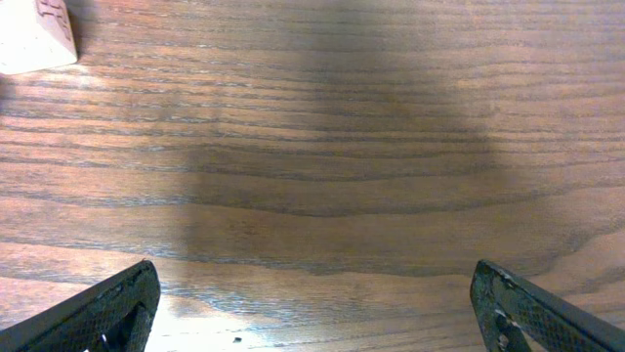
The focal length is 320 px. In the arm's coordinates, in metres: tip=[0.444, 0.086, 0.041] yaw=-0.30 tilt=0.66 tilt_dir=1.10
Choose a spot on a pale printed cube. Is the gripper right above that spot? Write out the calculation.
Pale printed cube: at (37, 47)
Going straight down, the gripper lands at: (294, 276)
Gap right in the picture ≈ -0.109 m
Gap up in the picture ≈ 0.092 m
Picture right, in the arm's axes = (cos(yaw), sin(yaw)) = (cos(-0.30), sin(-0.30)) = (0.955, -0.296)
Picture up, in the arm's axes = (-sin(yaw), cos(yaw)) = (0.296, 0.955)
Move = gap right × picture right + gap up × picture up = -0.109 × (0.955, -0.296) + 0.092 × (0.296, 0.955) = (-0.077, 0.120) m
New position = tip + move = (0.444, 0.086) + (-0.077, 0.120) = (0.367, 0.206) m
Distance to move = √((-0.077)² + 0.120²) = 0.143 m
Lined up (within 0.02 m)? 0.143 ≥ 0.02, so no
